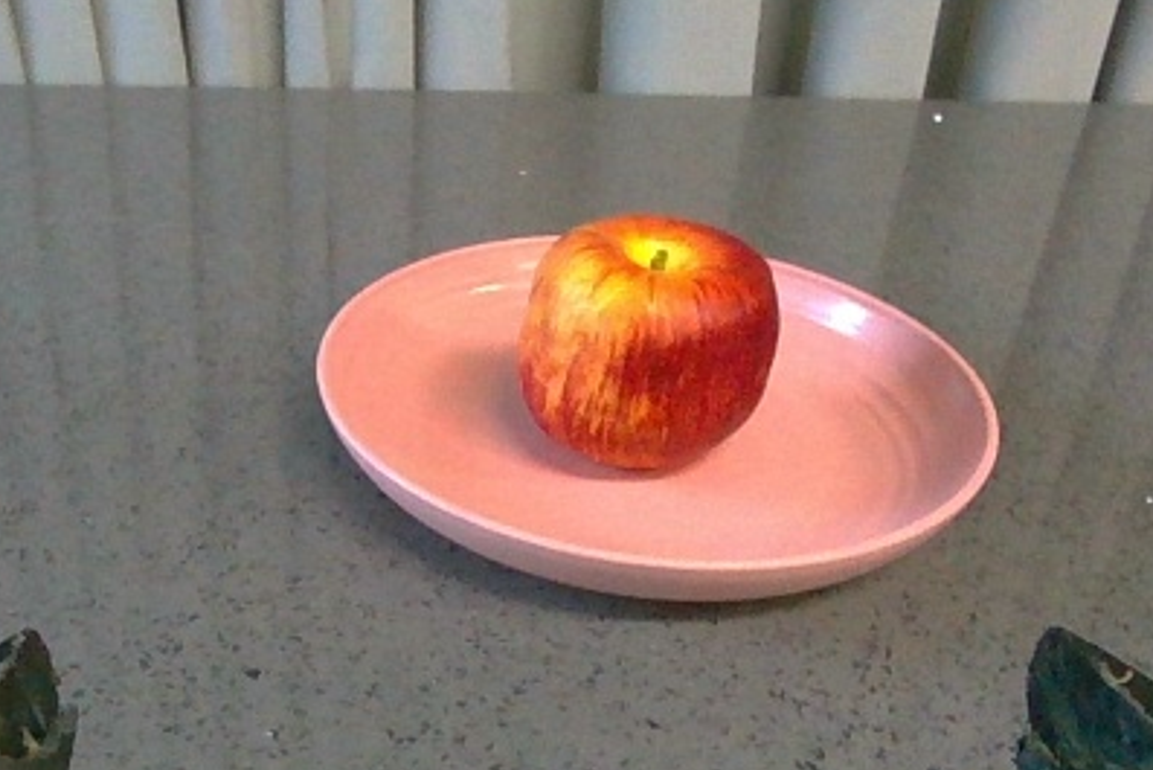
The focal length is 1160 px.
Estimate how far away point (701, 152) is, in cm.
62.9
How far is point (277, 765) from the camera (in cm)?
24.0
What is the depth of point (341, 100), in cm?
70.8
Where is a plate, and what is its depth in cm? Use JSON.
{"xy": [866, 446], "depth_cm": 34.3}
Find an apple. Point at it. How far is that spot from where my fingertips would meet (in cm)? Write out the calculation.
Where the fingertips would meet: at (519, 647), depth ≈ 10.2 cm
Apple: at (654, 312), depth ≈ 29.5 cm
Forward = object depth - fingertip depth = 29.5 - 10.2 = 19.3 cm
Right of the fingertips ≈ 5.1 cm
Down from the fingertips ≈ -4.4 cm
Distance = √(forward² + right² + down²) = √(19.3² + 5.1² + (-4.4)²) = 20.4 cm
